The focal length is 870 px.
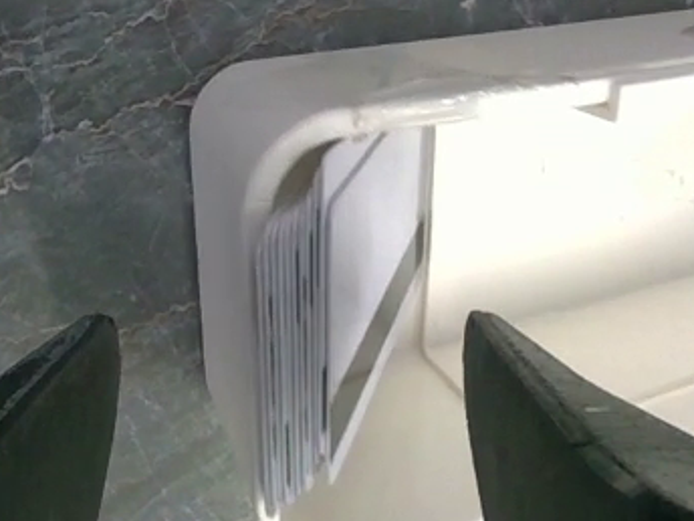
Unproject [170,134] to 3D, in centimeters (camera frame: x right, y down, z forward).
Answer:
(-3.8, -2.7, 18.5)

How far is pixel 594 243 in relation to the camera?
0.254 m

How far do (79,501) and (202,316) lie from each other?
0.086 m

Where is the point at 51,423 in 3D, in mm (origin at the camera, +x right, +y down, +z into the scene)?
(-36, 20, 106)

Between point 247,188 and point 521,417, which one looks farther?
point 247,188

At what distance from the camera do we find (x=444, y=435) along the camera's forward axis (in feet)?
0.680

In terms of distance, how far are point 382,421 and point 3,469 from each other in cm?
12.9

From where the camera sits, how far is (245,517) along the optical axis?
240mm

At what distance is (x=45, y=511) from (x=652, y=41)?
15.7 cm

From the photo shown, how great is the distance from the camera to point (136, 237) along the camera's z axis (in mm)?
190

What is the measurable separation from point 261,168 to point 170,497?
0.123 meters

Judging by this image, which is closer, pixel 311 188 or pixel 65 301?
pixel 311 188

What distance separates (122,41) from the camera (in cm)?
17.1

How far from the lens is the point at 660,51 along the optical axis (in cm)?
18.2

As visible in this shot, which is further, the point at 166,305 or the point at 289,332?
the point at 166,305

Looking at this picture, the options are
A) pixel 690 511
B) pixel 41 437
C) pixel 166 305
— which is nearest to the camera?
pixel 690 511

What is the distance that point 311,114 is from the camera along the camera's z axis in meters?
0.133

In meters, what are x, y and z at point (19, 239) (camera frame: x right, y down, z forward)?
(-0.068, -0.004, 0.178)

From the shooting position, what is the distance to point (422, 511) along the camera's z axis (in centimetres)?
18.6

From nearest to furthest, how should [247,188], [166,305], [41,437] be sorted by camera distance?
[41,437], [247,188], [166,305]

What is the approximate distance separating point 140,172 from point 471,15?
0.286 ft

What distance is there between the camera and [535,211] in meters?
0.237

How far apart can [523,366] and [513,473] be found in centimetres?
1.4
